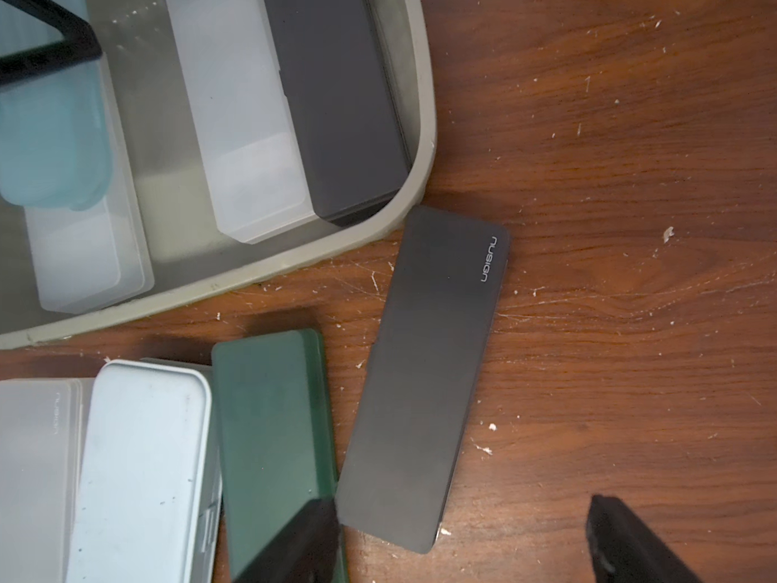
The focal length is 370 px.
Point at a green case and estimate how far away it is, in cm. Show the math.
Location: (272, 395)
Opposite edges: (222, 457), (333, 446)
Size in the image = √((333 − 222)² + (457 − 446)²) = 112 px
True size ≈ 7.3 cm
Distance = focal length × true size ÷ size in the image = 370 × 7.3 ÷ 112 = 24.1 cm
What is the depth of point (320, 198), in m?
0.249
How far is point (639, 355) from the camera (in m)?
0.246
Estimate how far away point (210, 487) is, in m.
0.259
